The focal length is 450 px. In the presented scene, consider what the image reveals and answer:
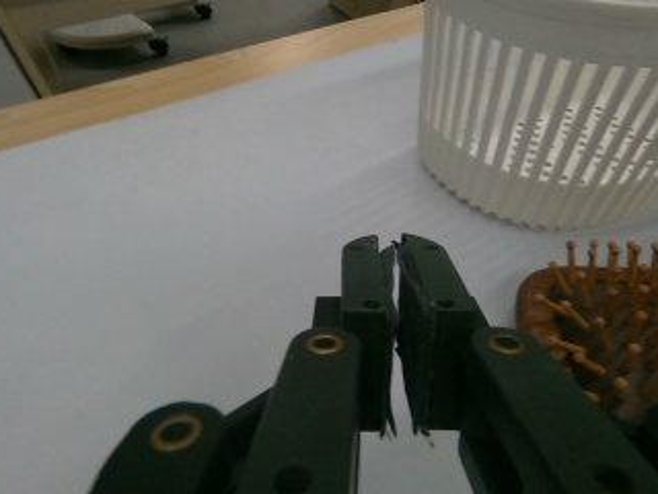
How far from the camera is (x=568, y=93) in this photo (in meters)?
0.15

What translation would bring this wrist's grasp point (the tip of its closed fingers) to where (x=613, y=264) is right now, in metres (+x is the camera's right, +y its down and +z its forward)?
(0.086, -0.001, 0.039)

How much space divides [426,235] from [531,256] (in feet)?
0.15

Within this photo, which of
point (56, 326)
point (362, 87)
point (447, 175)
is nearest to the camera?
point (56, 326)

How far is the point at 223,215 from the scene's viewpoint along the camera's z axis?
221mm

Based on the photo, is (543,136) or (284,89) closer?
(543,136)

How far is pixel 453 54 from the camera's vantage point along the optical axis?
17.3 cm

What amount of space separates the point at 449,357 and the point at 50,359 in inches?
6.39

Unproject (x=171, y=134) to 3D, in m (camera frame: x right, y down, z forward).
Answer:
(-0.093, -0.067, 0.269)

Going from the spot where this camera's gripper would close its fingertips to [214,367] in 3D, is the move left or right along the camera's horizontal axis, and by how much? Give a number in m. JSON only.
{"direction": "left", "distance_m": 0.056}

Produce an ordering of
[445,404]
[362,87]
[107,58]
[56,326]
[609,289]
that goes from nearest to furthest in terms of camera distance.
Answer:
[445,404]
[609,289]
[56,326]
[362,87]
[107,58]

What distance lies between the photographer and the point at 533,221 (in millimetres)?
199

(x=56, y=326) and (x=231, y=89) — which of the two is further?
(x=231, y=89)

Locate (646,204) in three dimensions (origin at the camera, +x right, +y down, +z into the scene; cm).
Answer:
(14.3, -1.9, 19.4)

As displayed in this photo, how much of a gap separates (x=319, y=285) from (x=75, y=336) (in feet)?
0.32

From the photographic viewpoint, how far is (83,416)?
0.16 metres

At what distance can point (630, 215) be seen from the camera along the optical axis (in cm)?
19.7

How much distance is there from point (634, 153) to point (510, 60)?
61 millimetres

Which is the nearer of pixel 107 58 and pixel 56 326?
pixel 56 326

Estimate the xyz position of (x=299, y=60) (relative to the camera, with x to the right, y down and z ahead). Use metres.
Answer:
(-0.024, -0.150, 0.361)

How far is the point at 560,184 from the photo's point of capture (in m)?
0.18

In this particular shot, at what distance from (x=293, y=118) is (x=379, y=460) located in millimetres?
203

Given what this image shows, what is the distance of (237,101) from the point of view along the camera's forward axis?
0.29 m

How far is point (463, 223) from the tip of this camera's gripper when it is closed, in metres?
0.11

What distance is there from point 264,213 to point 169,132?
0.10 meters

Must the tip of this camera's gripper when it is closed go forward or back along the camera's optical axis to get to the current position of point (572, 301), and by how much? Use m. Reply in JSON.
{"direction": "forward", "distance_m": 0.040}

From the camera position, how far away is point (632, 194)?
18.5cm
